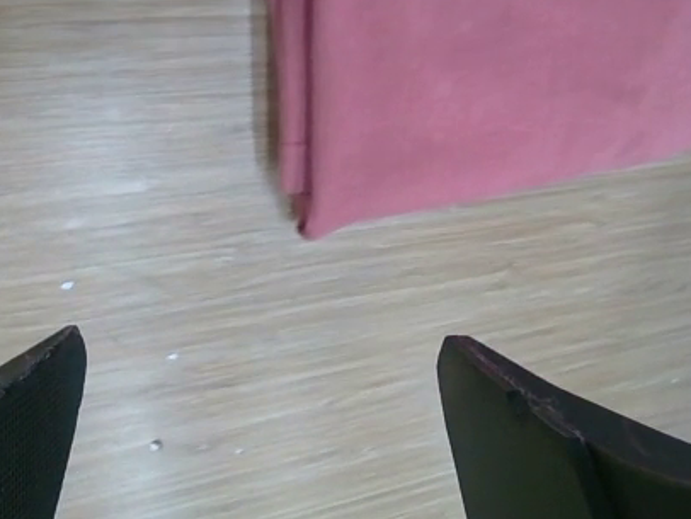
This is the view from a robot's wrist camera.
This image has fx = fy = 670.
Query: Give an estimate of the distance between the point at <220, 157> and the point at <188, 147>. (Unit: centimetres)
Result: 1.3
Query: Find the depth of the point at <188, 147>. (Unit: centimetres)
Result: 24.0
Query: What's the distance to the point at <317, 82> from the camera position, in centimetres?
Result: 23.1
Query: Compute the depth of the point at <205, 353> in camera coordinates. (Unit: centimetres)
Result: 29.4
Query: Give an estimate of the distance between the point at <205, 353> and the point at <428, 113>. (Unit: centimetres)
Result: 14.0
